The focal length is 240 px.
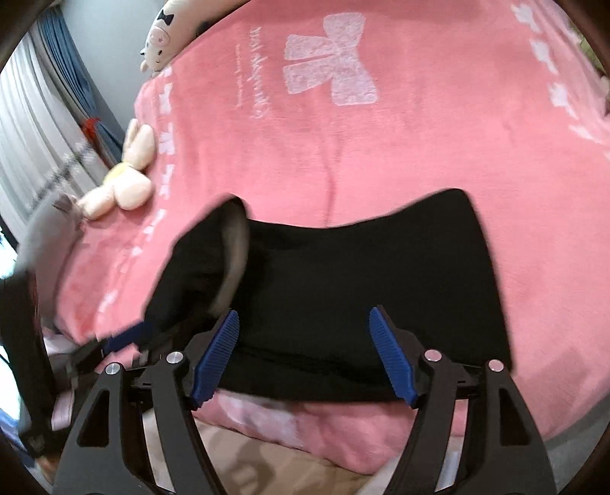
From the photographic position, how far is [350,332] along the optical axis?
0.17 meters

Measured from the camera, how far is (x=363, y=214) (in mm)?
302

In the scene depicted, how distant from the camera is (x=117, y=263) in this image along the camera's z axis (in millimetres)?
575

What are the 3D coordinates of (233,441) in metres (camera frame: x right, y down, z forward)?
(-0.077, 0.209, 0.183)

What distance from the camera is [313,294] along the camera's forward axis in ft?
0.70

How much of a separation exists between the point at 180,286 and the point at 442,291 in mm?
228

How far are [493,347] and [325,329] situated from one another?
134 mm

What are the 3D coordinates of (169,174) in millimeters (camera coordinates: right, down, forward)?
(-430, -237, 645)

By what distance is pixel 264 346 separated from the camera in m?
0.20

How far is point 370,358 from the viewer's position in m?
0.15

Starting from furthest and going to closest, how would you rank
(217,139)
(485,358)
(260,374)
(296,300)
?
1. (217,139)
2. (296,300)
3. (260,374)
4. (485,358)

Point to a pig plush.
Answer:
(167, 34)

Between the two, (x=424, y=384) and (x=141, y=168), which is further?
(x=141, y=168)

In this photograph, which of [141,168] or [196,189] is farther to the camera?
[141,168]

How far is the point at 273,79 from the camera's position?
0.47 metres

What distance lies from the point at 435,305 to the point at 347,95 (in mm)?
460

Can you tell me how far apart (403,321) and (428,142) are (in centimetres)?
30.7

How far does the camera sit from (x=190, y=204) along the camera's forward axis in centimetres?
56.6
